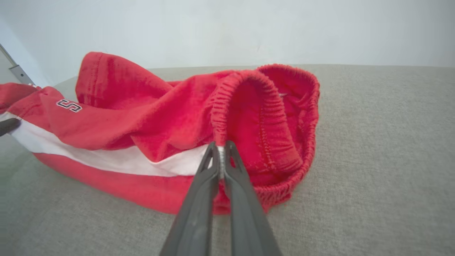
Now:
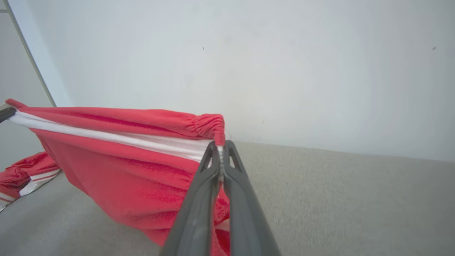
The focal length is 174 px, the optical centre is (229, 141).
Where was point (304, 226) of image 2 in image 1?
[329, 134]
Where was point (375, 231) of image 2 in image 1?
[424, 132]
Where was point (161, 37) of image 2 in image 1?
out of view
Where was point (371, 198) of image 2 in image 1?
[409, 99]
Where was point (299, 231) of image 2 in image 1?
[324, 139]
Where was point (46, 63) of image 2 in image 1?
out of view
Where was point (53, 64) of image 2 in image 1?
out of view
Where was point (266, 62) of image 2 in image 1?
out of view
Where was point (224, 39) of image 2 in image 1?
out of view
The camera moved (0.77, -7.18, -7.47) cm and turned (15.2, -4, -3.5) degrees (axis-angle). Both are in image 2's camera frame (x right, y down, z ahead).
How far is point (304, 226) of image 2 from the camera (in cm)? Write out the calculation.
Same point in image 1: (329, 134)
Lens distortion: small
Without the rotation = (329, 134) rotated by (-15.2, 4, 3.5) degrees = (348, 189)
Parallax in x = 348 - 304 = 44 px
Pixels from centre = 348 - 229 = 119 px
Depth = (focal length * move right - pixels from centre * move ahead) / parallax = (174 * 0.77 - 119 * (-7.47)) / 44 = (133.98 - (-888.93)) / 44 = 1022.91 / 44 = 23.2 cm
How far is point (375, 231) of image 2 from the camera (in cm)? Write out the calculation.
Same point in image 1: (424, 132)
Lens distortion: too large to triangulate
Estimated depth: about 21.3 cm
